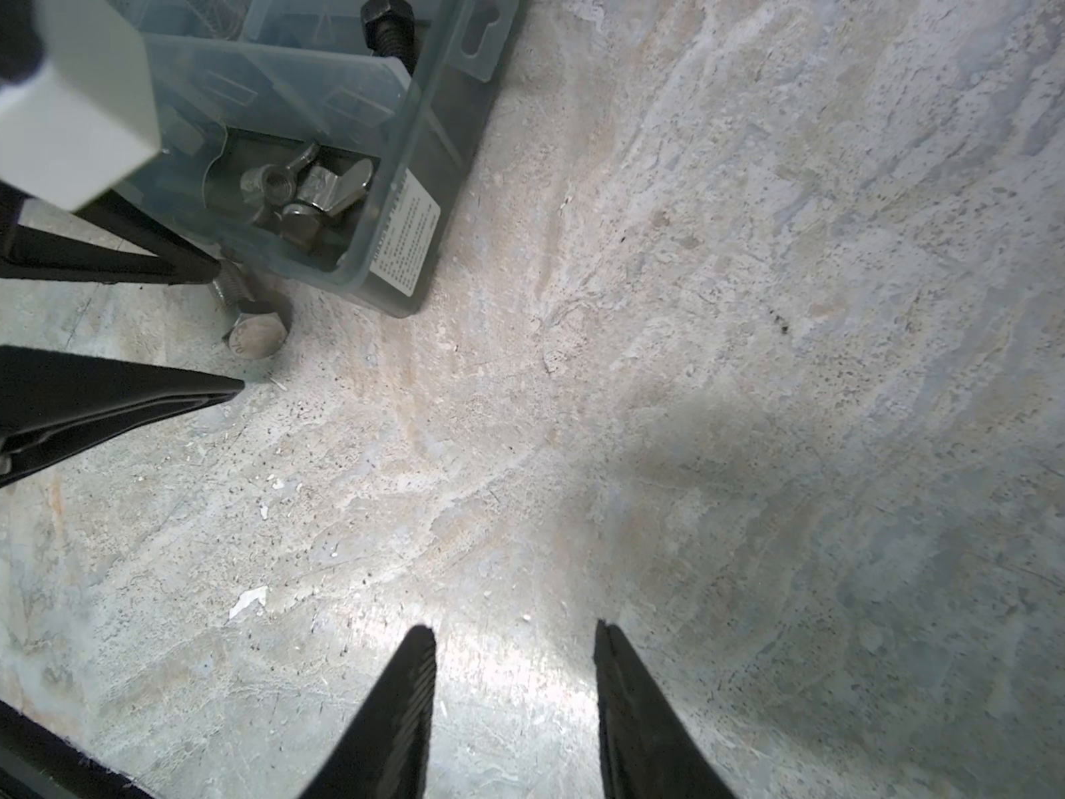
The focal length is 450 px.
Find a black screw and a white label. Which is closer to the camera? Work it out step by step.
Black screw: pixel (383, 34), depth ≈ 18.9 cm
White label: pixel (415, 214), depth ≈ 16.3 cm
Compare the depths: 16.3 < 18.9
Closer to the camera: white label
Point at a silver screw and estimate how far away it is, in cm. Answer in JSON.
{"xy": [255, 337], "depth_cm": 19.7}
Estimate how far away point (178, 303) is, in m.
0.234
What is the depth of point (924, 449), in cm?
12.9
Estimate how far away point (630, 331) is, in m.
0.160
